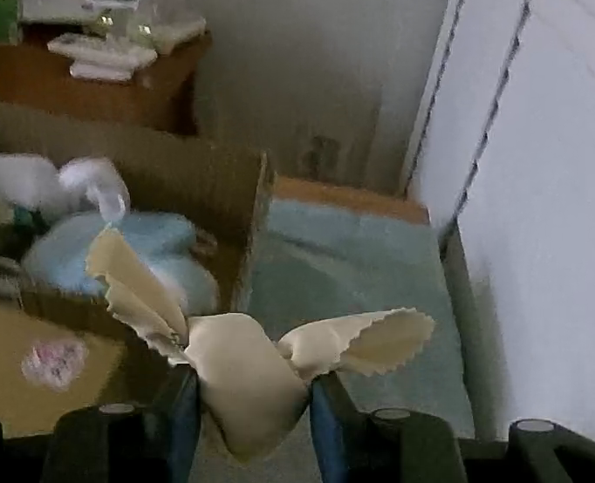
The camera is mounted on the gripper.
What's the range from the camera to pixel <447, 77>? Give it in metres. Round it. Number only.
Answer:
0.82
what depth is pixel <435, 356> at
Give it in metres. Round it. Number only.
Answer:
0.35
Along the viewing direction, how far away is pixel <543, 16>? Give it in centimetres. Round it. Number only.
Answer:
37
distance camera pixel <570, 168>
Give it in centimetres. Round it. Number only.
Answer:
30
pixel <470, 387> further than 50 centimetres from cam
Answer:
No
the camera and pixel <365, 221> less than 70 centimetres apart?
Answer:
Yes
